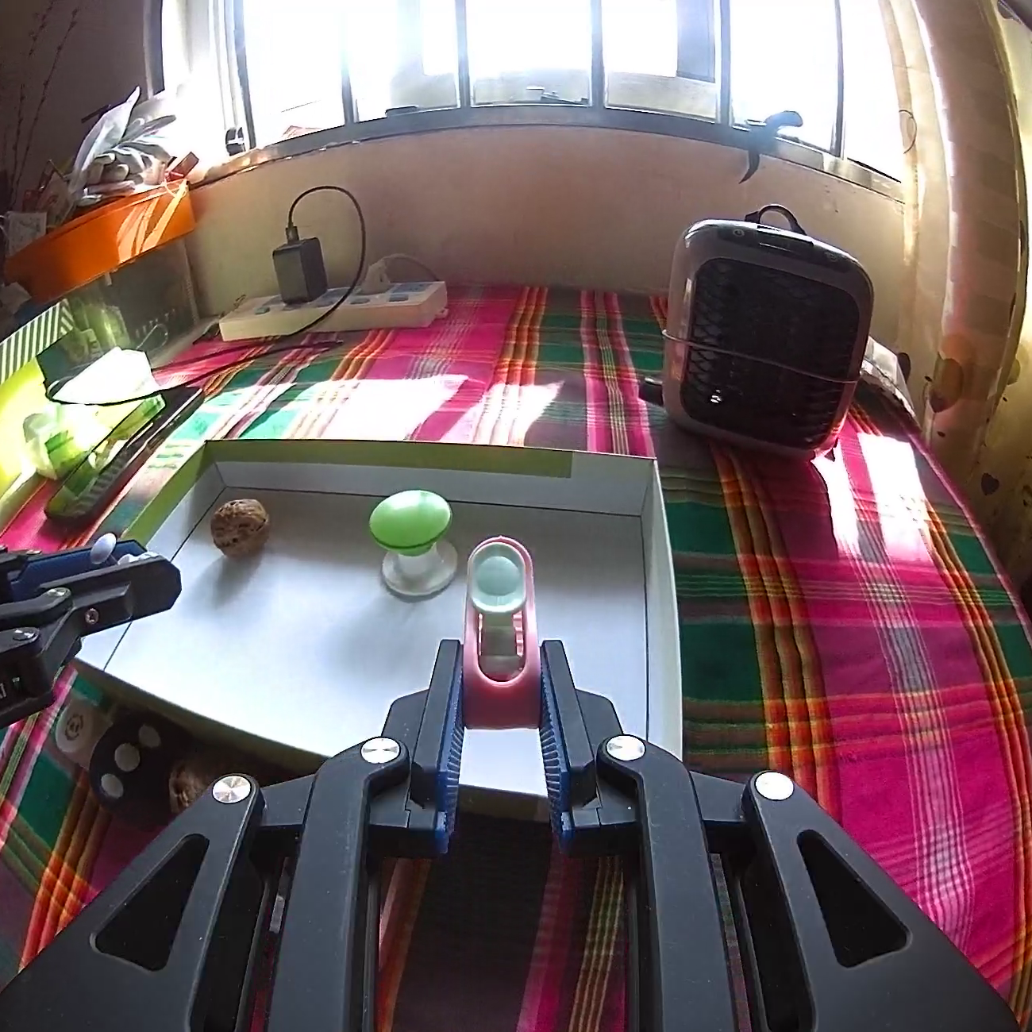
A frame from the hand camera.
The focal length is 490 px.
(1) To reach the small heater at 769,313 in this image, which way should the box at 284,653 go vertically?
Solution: up
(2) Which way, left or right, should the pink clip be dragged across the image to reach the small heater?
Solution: right
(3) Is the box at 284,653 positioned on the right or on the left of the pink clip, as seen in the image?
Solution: left
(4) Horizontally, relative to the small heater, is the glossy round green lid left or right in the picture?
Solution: left
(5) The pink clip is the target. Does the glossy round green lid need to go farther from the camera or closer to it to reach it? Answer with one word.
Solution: closer
